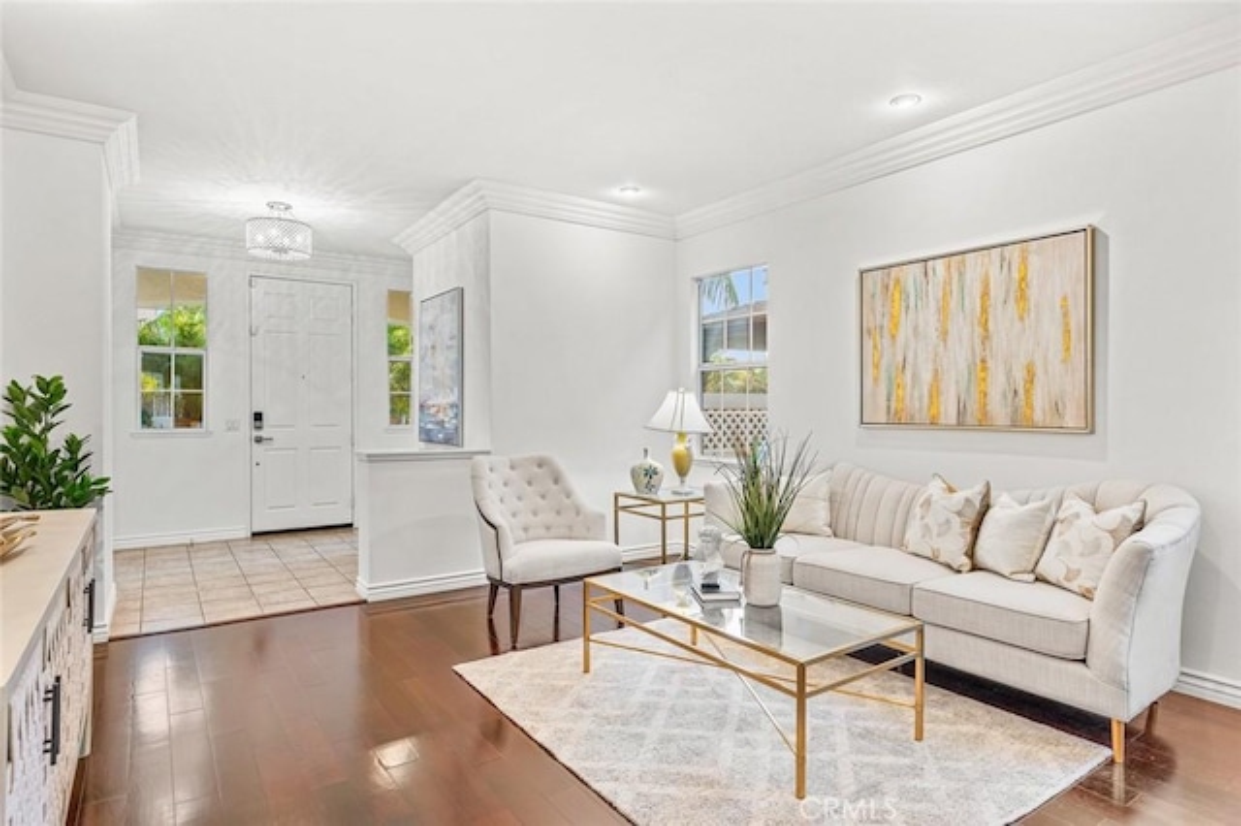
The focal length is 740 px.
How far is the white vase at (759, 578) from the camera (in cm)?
280.9
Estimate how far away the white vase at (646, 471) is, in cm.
485.9
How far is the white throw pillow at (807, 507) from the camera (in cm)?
403.1
